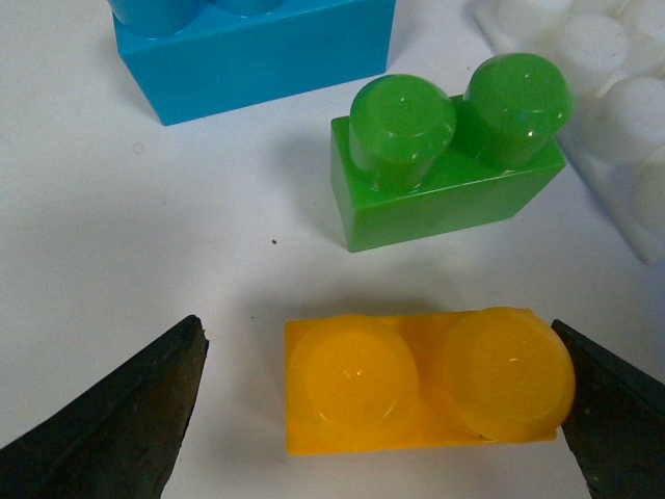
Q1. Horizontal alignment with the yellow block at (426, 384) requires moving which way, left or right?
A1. right

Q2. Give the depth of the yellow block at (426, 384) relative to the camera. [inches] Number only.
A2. 3.5

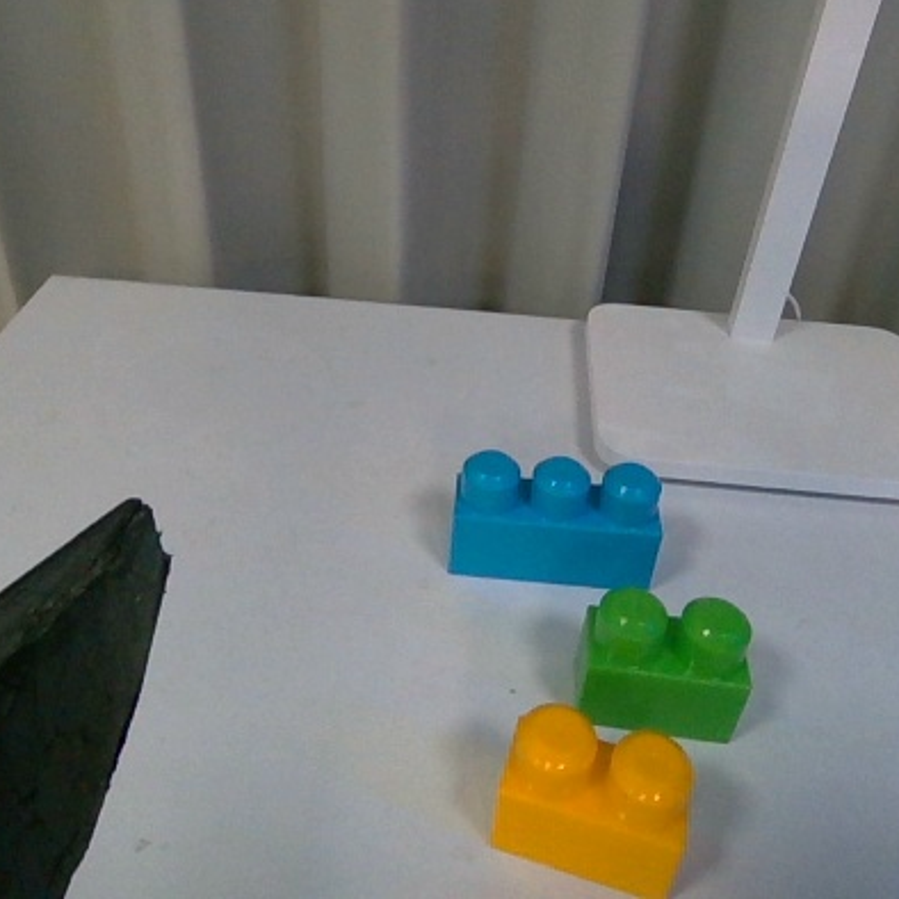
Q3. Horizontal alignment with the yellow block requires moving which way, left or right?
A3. right

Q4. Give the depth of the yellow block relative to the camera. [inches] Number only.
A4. 11.8

